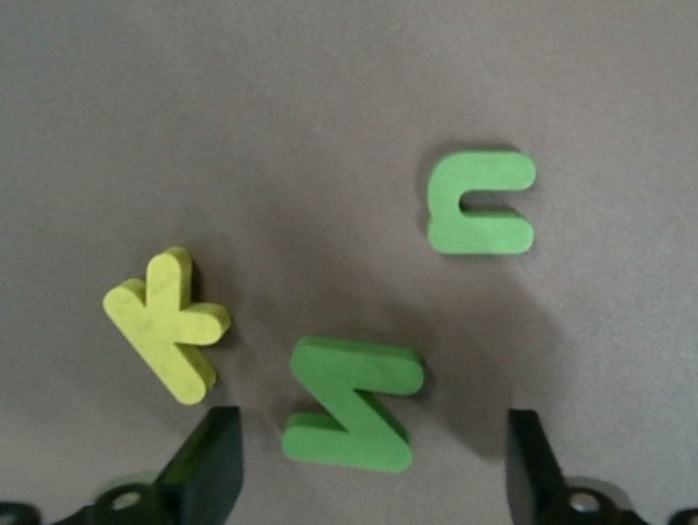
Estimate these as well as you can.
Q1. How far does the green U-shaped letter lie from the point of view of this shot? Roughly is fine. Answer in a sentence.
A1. From the viewpoint of this photo, the green U-shaped letter is 14cm away.

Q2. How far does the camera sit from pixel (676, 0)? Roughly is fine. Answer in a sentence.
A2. The camera sees pixel (676, 0) at a depth of 13cm.

